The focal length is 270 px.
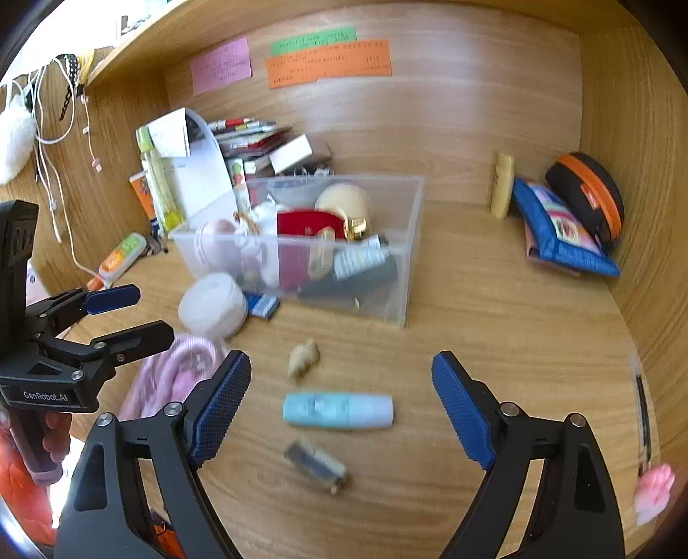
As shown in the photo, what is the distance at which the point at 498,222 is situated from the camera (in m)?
0.34

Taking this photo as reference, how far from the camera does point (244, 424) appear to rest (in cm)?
16.2

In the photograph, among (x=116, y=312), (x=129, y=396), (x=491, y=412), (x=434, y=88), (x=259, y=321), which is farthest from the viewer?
(x=434, y=88)

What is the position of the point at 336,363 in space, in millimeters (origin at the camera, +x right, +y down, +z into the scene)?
(-3, 60, 198)

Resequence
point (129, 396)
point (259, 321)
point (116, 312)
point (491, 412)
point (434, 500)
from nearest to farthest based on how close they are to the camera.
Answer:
point (491, 412), point (434, 500), point (129, 396), point (259, 321), point (116, 312)

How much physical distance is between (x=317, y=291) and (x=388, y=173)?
0.28 meters

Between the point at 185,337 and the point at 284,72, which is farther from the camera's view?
the point at 284,72

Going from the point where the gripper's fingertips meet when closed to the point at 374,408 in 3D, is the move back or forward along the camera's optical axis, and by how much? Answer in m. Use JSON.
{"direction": "forward", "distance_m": 0.023}

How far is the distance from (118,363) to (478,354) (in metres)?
0.24

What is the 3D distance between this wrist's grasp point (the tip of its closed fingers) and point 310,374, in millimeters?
74

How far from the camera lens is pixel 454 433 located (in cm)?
14.2

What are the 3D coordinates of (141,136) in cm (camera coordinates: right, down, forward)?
(-32.6, -24.6, 29.3)

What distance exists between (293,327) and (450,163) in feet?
1.13

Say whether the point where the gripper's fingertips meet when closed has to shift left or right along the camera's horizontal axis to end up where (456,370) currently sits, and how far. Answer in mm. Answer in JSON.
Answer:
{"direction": "right", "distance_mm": 43}

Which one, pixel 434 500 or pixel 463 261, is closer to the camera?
pixel 434 500

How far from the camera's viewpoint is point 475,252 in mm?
289

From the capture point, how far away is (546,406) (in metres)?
0.14

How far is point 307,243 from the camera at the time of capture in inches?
7.61

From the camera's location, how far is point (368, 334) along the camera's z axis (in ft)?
0.71

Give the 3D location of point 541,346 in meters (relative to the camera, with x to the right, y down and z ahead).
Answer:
(0.175, 0.053, 0.178)

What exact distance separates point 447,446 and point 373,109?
43.1 cm

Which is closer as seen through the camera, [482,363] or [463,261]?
[482,363]

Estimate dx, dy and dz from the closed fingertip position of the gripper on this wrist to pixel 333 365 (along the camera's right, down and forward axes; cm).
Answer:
(-0.6, 2.5, 6.8)

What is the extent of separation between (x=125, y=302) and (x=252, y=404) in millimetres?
146

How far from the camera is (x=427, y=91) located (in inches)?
11.86

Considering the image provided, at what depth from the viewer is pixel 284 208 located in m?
0.31

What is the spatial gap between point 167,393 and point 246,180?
0.31 meters
